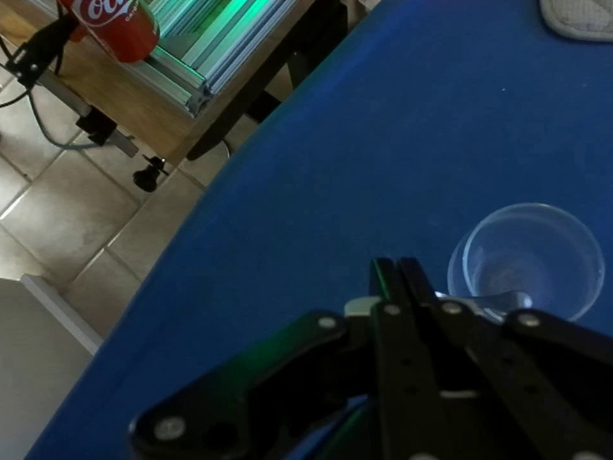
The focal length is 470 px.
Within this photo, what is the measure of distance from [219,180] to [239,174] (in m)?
0.019

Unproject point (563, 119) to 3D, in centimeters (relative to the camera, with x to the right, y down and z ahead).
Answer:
(21.6, -9.3, 39.1)

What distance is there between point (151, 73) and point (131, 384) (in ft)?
1.066

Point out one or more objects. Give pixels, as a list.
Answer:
- clear glass cup (532,255)

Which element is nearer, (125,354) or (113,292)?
(125,354)

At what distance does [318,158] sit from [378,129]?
5.8cm

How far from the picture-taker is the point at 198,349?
0.371m

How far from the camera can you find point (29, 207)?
4.615 ft

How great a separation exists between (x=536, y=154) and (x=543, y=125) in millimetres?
28

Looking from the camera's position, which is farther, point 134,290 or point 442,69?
point 134,290

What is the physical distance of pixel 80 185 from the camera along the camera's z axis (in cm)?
140.6

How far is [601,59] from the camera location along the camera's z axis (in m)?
0.400

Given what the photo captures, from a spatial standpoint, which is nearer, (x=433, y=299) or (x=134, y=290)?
(x=433, y=299)

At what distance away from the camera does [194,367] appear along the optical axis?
1.207 ft

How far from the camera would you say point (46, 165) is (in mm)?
1432

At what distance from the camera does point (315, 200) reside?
0.396 m

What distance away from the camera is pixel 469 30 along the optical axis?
1.387ft

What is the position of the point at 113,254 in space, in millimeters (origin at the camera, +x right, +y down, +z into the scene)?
(-554, 71, 1355)
